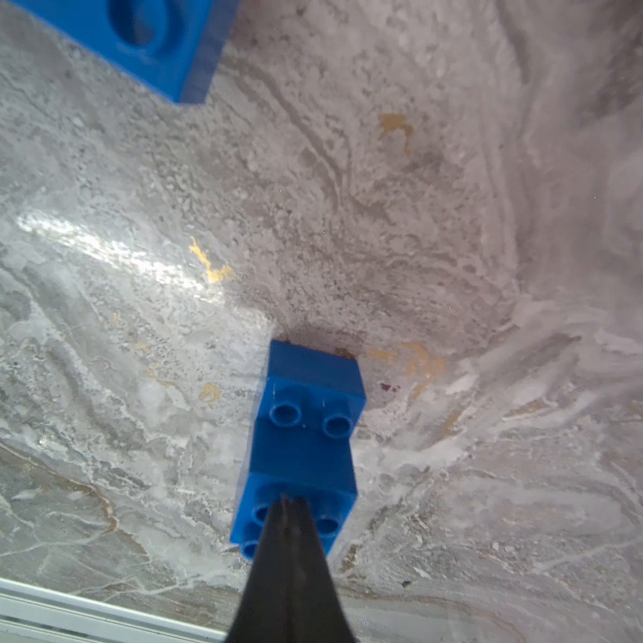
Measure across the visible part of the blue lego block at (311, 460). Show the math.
Physical size ≈ 3.2 cm
Edges: (248, 446), (354, 470)
Size in the image = √((354 − 248)² + (470 − 446)²) = 109 px
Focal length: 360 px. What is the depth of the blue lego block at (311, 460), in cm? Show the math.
Depth = focal length × physical size / size in the image = 360 × 3.2 / 109 = 10.6 cm
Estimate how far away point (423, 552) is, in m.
0.178
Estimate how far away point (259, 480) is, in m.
0.098
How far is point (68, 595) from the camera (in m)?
0.204
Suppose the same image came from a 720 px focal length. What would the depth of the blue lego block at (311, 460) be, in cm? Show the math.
Depth = focal length × physical size / size in the image = 720 × 3.2 / 109 = 21.1 cm
